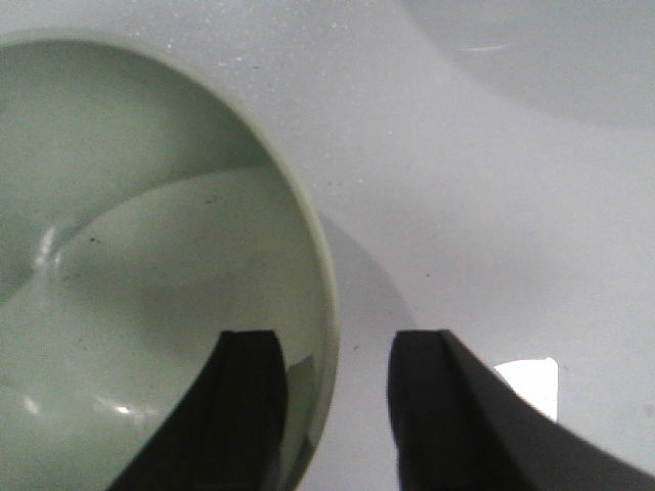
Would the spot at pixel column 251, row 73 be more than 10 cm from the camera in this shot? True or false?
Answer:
True
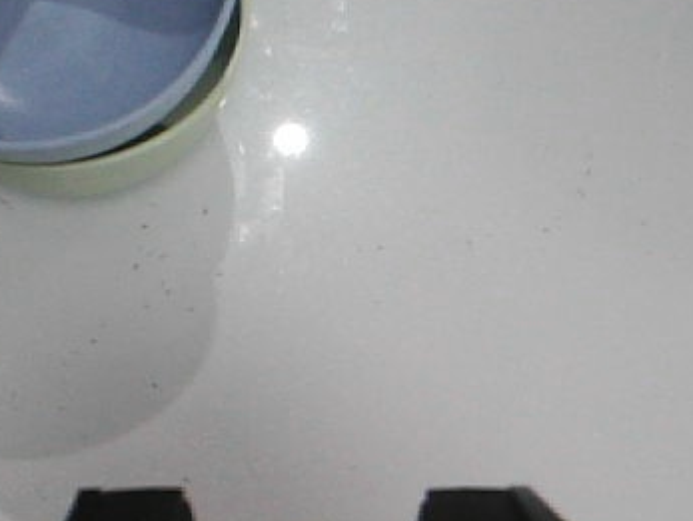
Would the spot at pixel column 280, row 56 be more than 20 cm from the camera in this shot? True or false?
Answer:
True
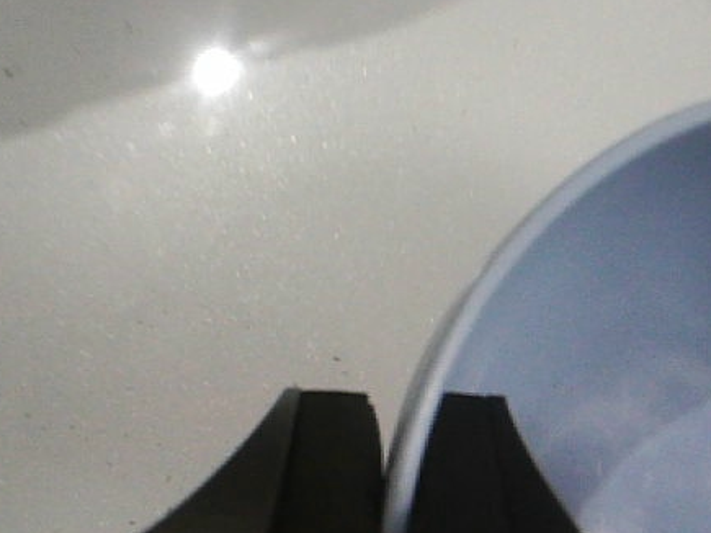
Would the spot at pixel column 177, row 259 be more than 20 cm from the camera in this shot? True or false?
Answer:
True
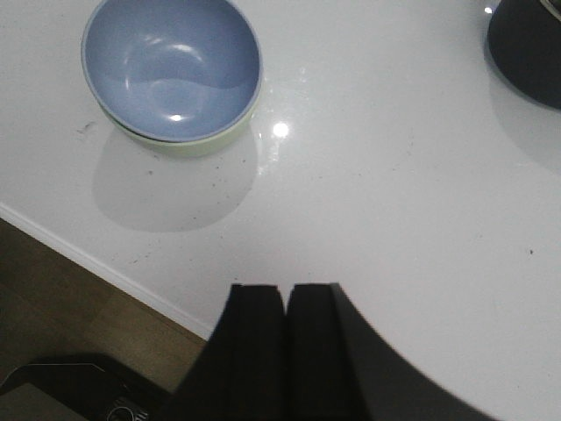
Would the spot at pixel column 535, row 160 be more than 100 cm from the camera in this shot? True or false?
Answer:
False
